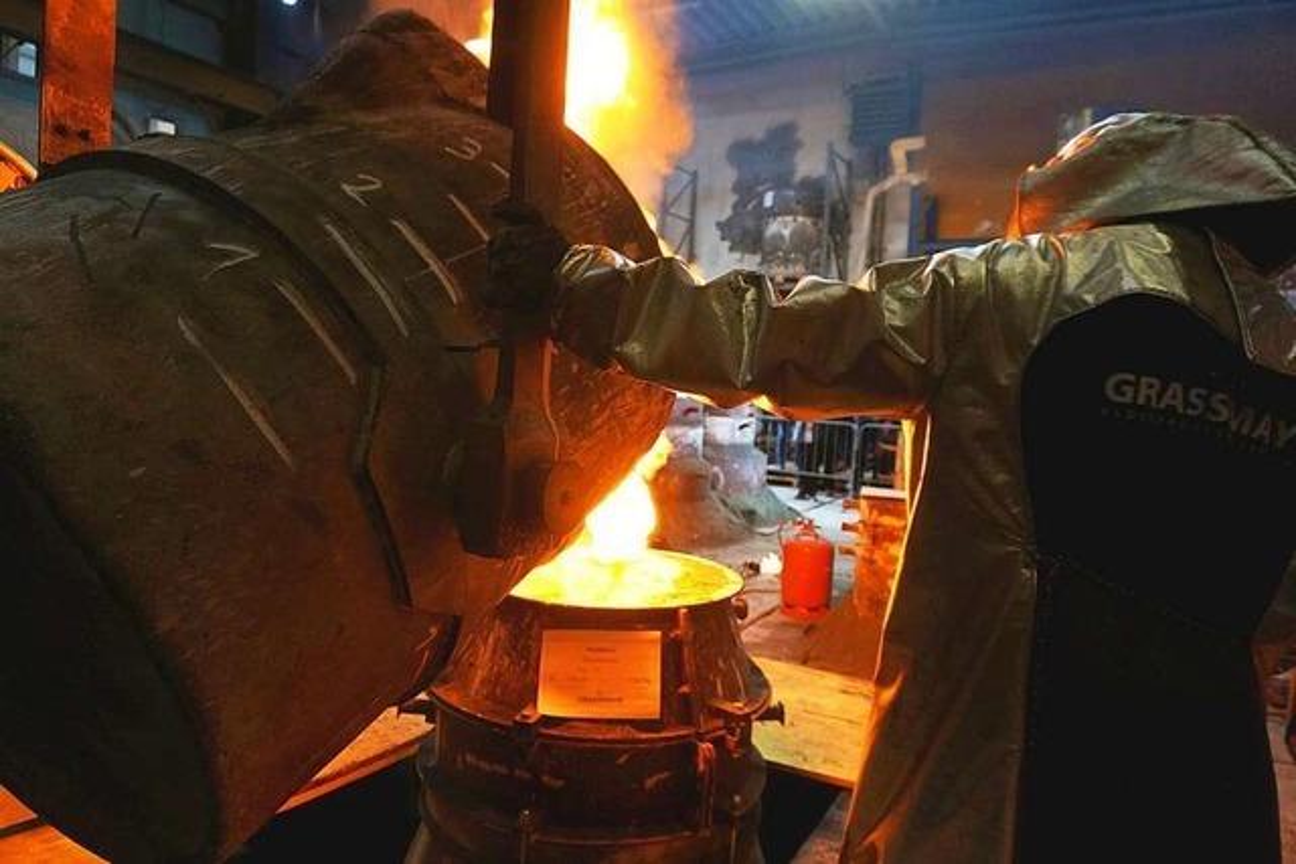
Prompt: The reflective jacket sleeve near (770,332) — how wide is it in reality?
1. 0.08 meters
2. 0.17 meters
3. 0.37 meters
4. 0.04 meters
Response: 2

Prompt: Report the depth value at the reflective jacket sleeve near (770,332).
1. 1.56 meters
2. 0.99 meters
Response: 1

Prompt: Compute the real length of the red fire extinguisher near (806,571).
1. 0.45 meters
2. 0.32 meters
Response: 1

